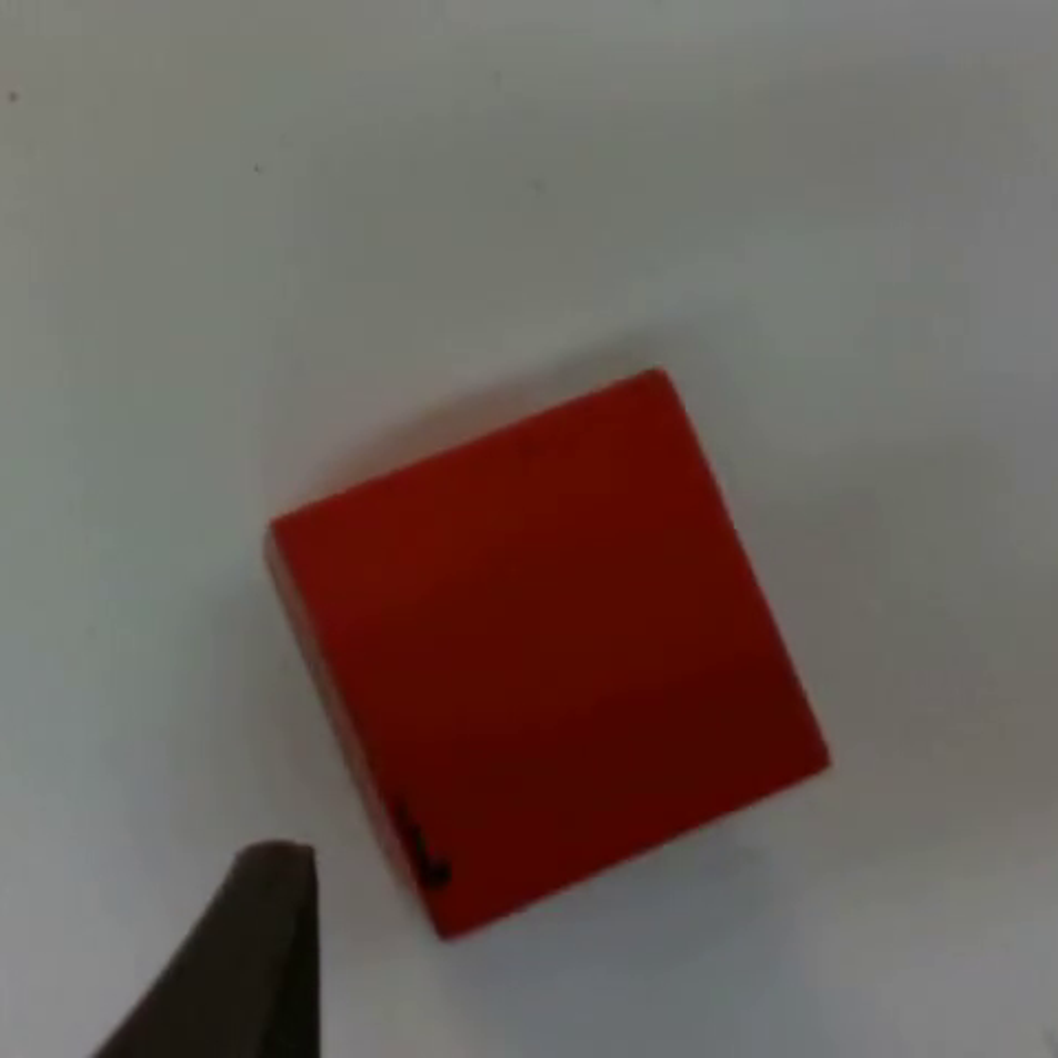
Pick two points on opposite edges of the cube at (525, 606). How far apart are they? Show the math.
Real size: about 5.0 cm
Opposite edges: (458, 445), (630, 858)
Apparent size = sqrt((630 - 458)^2 + (858 - 445)^2) = 447 px
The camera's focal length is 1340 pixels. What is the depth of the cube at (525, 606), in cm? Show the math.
Distance from the camera = focal length * real size / apparent size = 1340 * 5.0 / 447 = 15.0 cm
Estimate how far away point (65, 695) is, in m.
0.19
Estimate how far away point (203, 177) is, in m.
0.20
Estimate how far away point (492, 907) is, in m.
0.15
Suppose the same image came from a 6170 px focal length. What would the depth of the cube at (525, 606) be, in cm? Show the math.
Distance from the camera = focal length * real size / apparent size = 6170 * 5.0 / 447 = 69.0 cm
